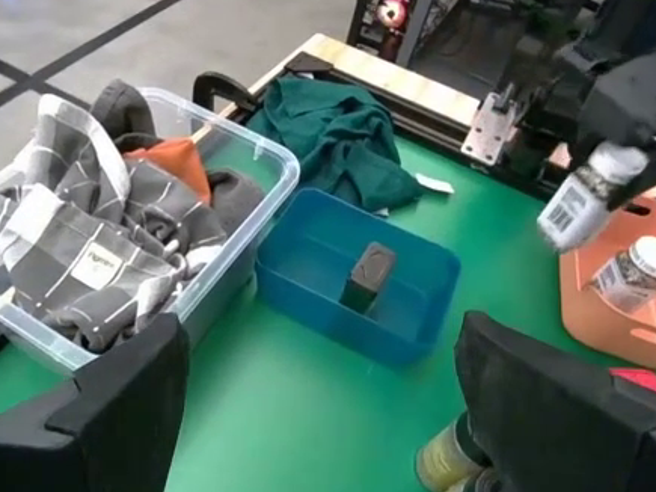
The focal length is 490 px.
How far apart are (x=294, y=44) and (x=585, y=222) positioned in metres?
2.36

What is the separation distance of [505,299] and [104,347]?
0.45 m

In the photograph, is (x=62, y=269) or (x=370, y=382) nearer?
(x=62, y=269)

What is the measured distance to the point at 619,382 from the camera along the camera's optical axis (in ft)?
0.25

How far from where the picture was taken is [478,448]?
35.1cm

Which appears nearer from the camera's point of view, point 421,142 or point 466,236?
point 466,236

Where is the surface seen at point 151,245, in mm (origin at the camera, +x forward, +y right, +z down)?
(356, -133, -1)

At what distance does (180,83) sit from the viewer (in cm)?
215.6

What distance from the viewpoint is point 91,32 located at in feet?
7.49

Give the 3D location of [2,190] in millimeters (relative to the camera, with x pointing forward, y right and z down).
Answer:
(336, -241, -41)

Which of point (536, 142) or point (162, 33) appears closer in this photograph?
point (536, 142)

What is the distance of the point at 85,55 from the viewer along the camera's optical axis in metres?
2.15

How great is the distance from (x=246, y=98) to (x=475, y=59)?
213.5 cm

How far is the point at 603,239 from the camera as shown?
0.68 meters

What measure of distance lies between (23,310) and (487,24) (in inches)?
117.39

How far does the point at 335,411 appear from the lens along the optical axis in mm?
450

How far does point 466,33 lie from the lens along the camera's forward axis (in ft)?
8.75

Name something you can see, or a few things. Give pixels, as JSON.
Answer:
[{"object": "glass spice jar", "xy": [576, 202]}]
